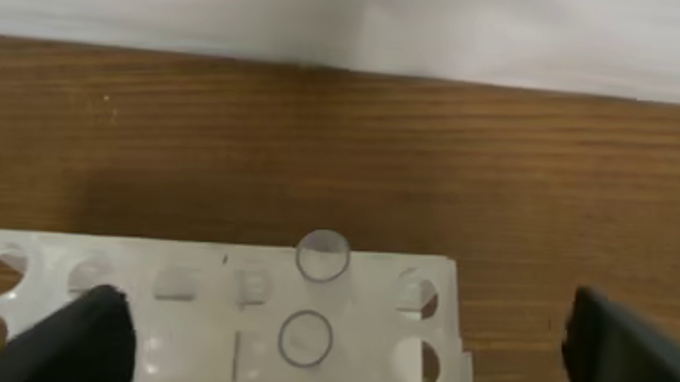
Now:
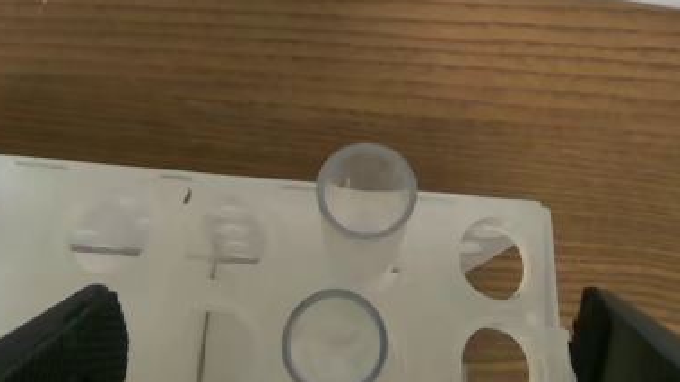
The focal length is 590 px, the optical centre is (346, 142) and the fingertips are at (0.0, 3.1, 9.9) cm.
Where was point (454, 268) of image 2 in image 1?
[390, 300]
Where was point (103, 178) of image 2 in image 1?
[172, 250]
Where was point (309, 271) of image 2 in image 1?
[297, 303]
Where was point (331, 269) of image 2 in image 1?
[310, 302]
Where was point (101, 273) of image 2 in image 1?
[170, 310]
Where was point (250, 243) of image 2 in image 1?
[263, 289]
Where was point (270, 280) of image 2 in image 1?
[274, 310]
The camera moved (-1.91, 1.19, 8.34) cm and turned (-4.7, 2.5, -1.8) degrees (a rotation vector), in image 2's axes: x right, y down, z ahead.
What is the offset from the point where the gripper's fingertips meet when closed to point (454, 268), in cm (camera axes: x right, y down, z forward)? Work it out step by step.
Match in image 1: (390, 300)
Lens distortion: small
Corrected for the turn = (390, 300) rotated by (4.7, -2.5, 1.8) degrees = (359, 250)
Parallax in x = 359 - 454 = -95 px
Pixels from centre = 359 - 346 = 13 px
Depth = (focal length * move right - pixels from centre * move ahead) / parallax = (590 * (-1.91) - 13 * 8.34) / (-95) = (-1126.9 - 108.42) / (-95) = -1235.32 / (-95) = 13.0 cm
Right of the camera = (x - centre x) * depth / focal length = (454 - 346) * 13.0 / 590 = 2.4 cm
Down from the camera = (y - centre y) * depth / focal length = (268 - 142) * 13.0 / 590 = 2.8 cm
From the fingertips = (right, down, depth) - fingertips = (2.4, 2.8, 13.0) - (0.0, 3.1, 9.9) = (2.4, -0.3, 3.1) cm
Between the fingers? no
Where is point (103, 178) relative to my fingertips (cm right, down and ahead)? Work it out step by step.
Match in image 1: (172, 250)
Lens distortion: small
Corrected for the turn = (172, 250) rotated by (4.7, -2.5, 1.8) degrees = (143, 196)
Parallax in x = 143 - 103 = 40 px
Pixels from centre = 143 - 346 = -203 px
Depth = (focal length * move right - pixels from centre * move ahead) / parallax = (590 * (-1.91) - (-203) * 8.34) / 40 = (-1126.9 - (-1693.02)) / 40 = 566.12 / 40 = 14.2 cm
Right of the camera = (x - centre x) * depth / focal length = (103 - 346) * 14.2 / 590 = -5.8 cm
Down from the camera = (y - centre y) * depth / focal length = (178 - 142) * 14.2 / 590 = 0.9 cm
From the fingertips = (right, down, depth) - fingertips = (-5.8, 0.9, 14.2) - (0.0, 3.1, 9.9) = (-5.8, -2.2, 4.3) cm
Between the fingers? no
